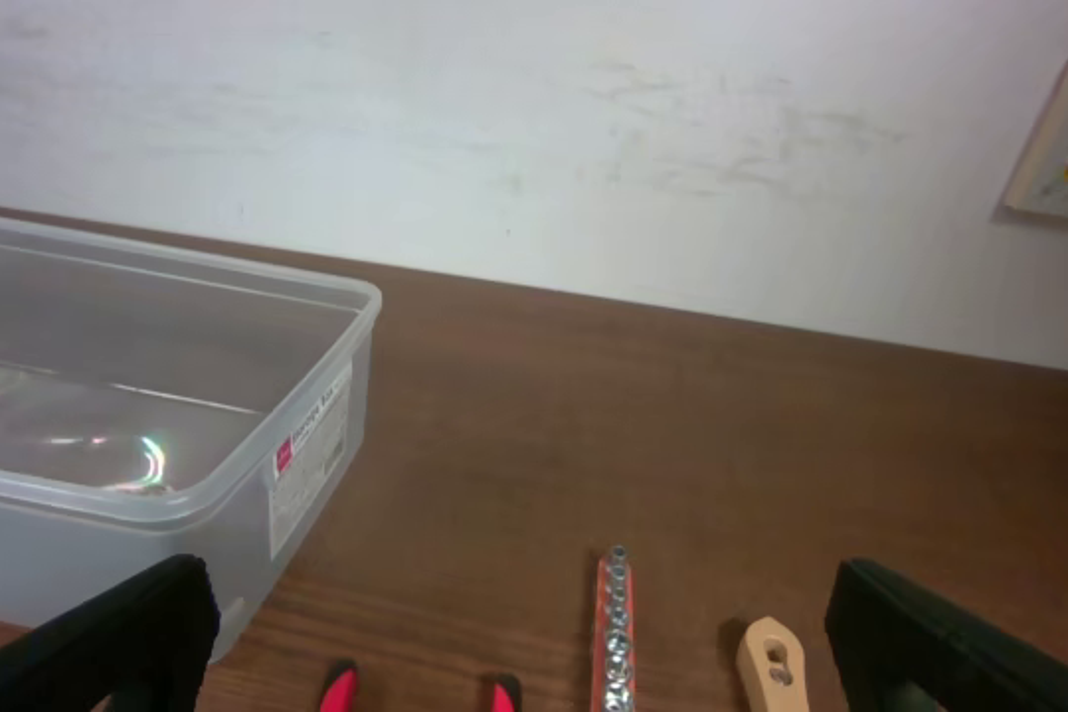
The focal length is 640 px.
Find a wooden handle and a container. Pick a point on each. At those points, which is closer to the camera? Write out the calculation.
Wooden handle: at (770, 653), depth ~ 28.4 cm
Container: at (133, 374), depth ~ 40.4 cm
Depths: 28.4 < 40.4
Closer to the camera: wooden handle
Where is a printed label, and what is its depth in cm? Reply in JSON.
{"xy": [313, 447], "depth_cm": 28.4}
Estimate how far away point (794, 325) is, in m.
0.618
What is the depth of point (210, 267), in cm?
35.2
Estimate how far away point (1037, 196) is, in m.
0.534
